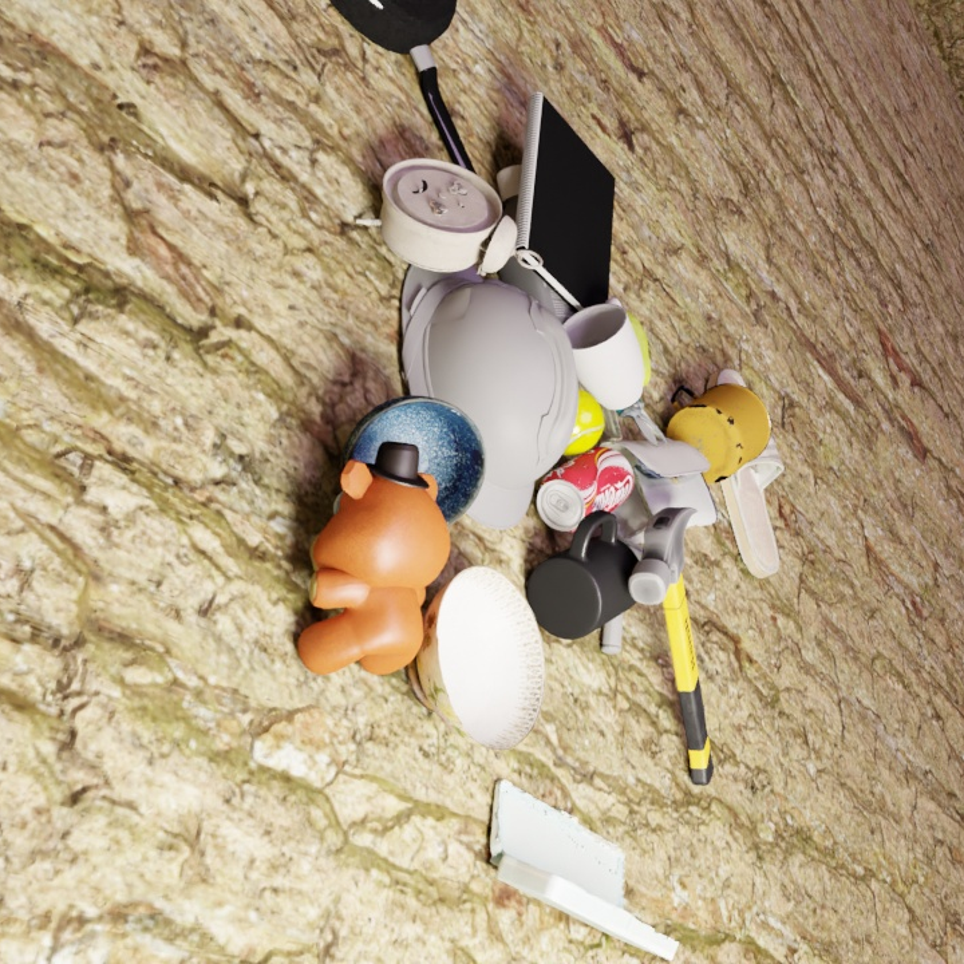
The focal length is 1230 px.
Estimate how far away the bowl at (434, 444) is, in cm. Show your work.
Edges: (359, 422), (477, 494)
Real size: about 11.0 cm
Size in the image = sqrt((477 - 359)^2 + (494 - 422)^2) = 138 px
Distance from the camera = focal length * real size / size in the image = 1230 * 11.0 / 138 = 98.0 cm
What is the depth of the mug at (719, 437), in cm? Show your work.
Edges: (671, 439), (745, 386)
Real size: about 10.7 cm
Size in the image = sqrt((745 - 671)^2 + (439 - 386)^2) = 91 px
Distance from the camera = focal length * real size / size in the image = 1230 * 10.7 / 91 = 144.6 cm
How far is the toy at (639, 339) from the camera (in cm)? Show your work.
Edges: (614, 298), (649, 383)
Real size: about 10.1 cm
Size in the image = sqrt((649 - 614)^2 + (383 - 298)^2) = 92 px
Distance from the camera = focal length * real size / size in the image = 1230 * 10.1 / 92 = 135.0 cm
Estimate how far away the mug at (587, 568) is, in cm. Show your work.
Edges: (535, 617), (632, 550)
Real size: about 10.9 cm
Size in the image = sqrt((632 - 535)^2 + (617 - 550)^2) = 118 px
Distance from the camera = focal length * real size / size in the image = 1230 * 10.9 / 118 = 113.6 cm
